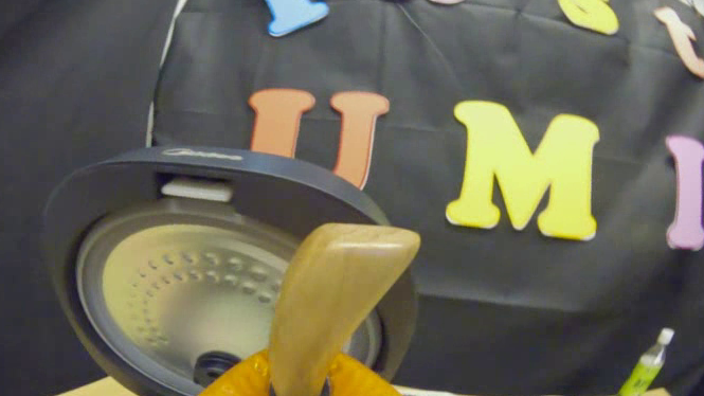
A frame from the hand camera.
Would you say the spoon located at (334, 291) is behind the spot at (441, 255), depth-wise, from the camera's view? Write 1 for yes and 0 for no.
0
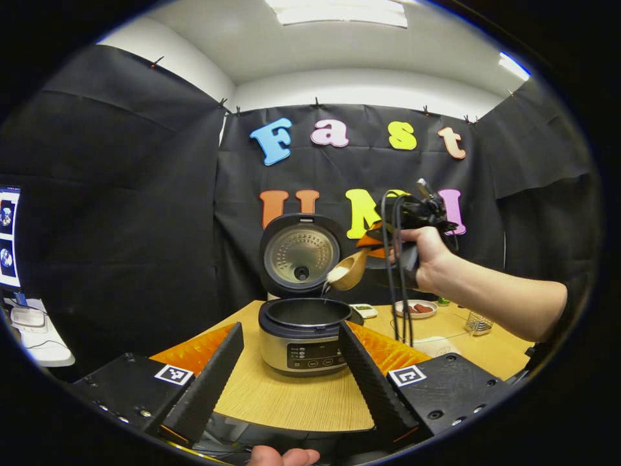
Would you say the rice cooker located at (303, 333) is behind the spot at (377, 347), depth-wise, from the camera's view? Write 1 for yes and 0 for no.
1
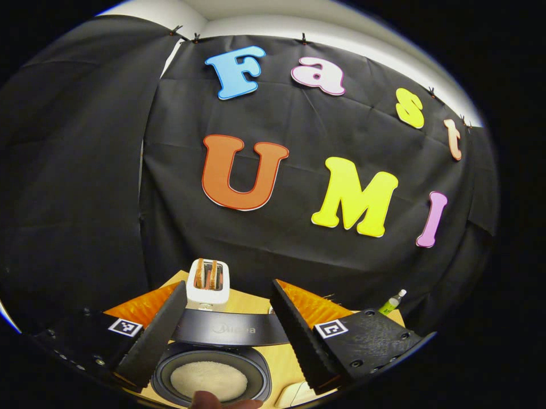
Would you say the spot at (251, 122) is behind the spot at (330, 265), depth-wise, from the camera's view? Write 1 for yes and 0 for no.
0
